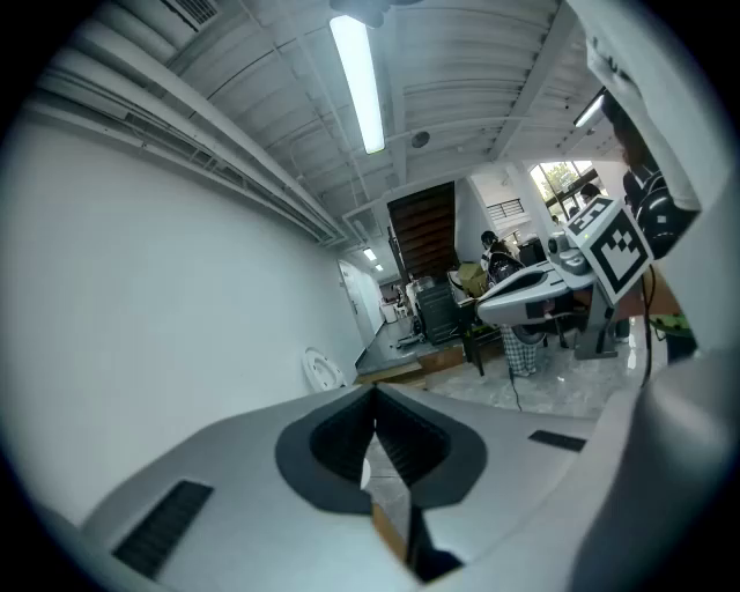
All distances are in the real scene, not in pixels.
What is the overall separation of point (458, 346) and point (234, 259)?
2611mm

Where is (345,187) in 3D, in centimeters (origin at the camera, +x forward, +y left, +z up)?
(218.7, 34.7, 151.6)

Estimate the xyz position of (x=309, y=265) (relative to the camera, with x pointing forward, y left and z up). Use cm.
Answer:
(235.8, 85.4, 44.0)

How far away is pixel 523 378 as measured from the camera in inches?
50.35

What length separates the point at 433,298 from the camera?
2.514 m

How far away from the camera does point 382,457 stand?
114.1 centimetres

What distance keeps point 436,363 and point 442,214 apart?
262.7 centimetres

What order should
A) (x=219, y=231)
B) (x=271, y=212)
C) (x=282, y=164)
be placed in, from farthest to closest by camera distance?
(x=271, y=212)
(x=282, y=164)
(x=219, y=231)

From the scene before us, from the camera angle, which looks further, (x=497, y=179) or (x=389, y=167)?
(x=497, y=179)

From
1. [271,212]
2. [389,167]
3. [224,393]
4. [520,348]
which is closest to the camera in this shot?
[224,393]

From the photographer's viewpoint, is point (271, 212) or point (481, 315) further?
point (271, 212)

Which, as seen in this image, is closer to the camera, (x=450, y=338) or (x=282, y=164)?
(x=282, y=164)

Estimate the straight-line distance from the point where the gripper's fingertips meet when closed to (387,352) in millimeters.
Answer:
3113

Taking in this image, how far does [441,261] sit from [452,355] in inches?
93.94

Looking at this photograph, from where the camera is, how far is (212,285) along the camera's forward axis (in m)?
0.894

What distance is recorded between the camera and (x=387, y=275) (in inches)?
179.51

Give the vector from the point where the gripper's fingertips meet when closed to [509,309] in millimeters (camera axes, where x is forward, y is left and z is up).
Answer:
(27, -121, 42)

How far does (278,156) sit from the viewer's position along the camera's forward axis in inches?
52.70

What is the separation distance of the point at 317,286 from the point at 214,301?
5.095 ft

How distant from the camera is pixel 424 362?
7.398 ft

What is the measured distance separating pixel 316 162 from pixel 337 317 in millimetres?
2108

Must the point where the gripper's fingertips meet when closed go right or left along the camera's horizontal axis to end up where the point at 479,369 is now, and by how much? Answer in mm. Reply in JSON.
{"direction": "right", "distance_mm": 1223}

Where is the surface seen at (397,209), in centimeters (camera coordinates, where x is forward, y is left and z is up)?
(279.8, -46.5, 149.4)

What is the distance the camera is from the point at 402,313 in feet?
14.457

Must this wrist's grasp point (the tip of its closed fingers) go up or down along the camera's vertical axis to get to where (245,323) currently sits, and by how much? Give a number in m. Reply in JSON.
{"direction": "down", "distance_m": 0.136}

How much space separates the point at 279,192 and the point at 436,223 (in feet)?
9.235

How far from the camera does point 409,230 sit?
325.5cm
